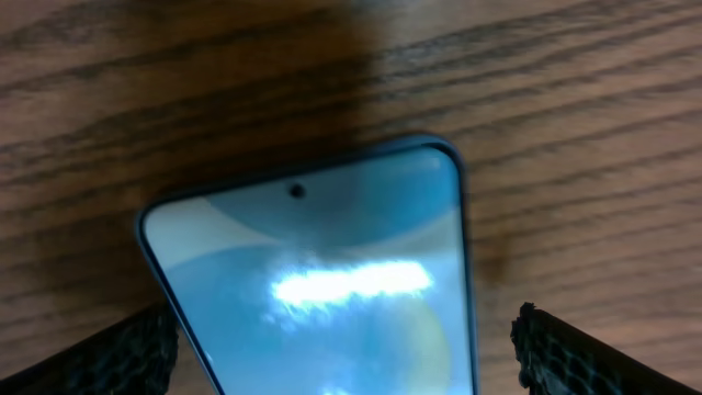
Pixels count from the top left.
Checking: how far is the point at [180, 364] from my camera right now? 10.6 cm.
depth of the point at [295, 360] 9.9 cm.
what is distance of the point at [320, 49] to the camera 7.7 cm.
